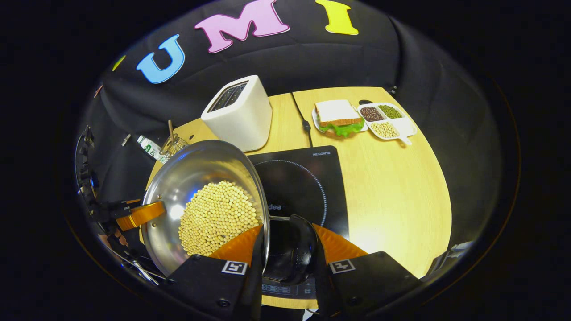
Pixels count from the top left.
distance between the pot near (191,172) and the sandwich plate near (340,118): 0.347 m
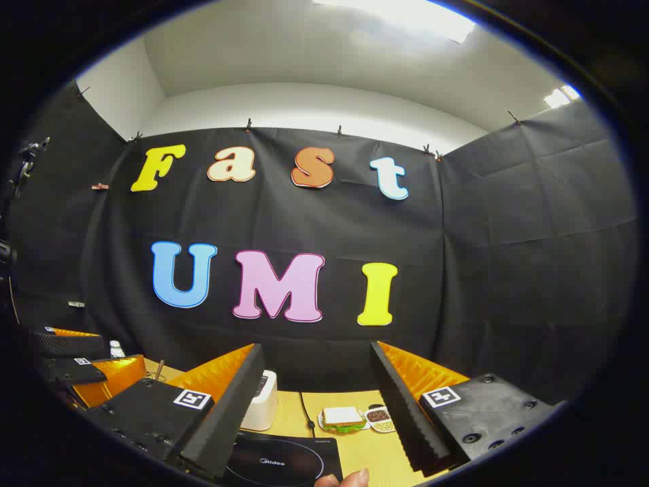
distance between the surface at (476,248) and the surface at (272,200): 1.002 m
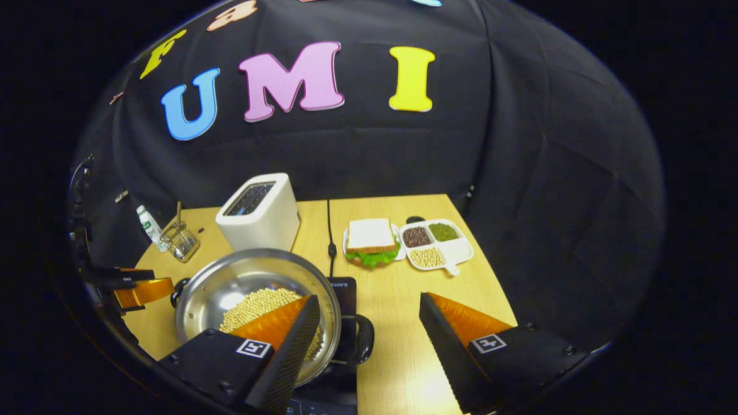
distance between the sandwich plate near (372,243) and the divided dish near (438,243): 0.159 m
